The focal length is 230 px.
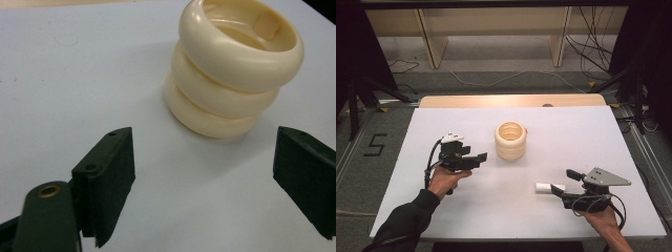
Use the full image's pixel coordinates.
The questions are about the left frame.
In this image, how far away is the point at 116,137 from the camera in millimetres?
92

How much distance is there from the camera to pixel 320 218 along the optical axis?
7.2 cm

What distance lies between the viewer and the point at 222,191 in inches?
7.73

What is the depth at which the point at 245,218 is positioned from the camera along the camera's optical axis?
186 millimetres

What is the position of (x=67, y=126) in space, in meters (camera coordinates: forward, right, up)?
(0.205, -0.086, 0.000)

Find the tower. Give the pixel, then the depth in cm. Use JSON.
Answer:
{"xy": [234, 68], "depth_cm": 15.4}

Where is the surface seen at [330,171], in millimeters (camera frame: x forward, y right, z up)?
(67, 51, -14)

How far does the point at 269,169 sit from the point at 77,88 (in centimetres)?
20.6

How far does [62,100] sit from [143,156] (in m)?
0.093

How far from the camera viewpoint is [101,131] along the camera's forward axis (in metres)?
0.208

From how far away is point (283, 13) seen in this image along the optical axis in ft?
1.480

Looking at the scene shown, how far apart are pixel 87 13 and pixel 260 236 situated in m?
0.325

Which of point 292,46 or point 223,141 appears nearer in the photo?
point 292,46

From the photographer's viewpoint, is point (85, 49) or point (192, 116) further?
point (85, 49)

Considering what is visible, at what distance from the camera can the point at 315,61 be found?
1.180ft

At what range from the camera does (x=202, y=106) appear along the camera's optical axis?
19.2 cm

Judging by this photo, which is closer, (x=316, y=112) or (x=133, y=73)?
(x=133, y=73)

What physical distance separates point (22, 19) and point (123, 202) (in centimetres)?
28.3
